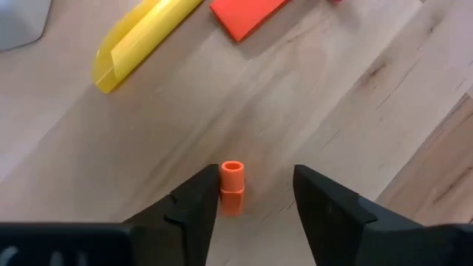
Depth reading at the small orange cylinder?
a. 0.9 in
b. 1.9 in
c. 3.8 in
c.
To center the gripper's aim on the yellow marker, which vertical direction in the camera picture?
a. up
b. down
a.
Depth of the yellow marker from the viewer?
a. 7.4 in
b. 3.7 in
b.
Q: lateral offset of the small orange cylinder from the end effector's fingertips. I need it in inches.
0.5 in to the left
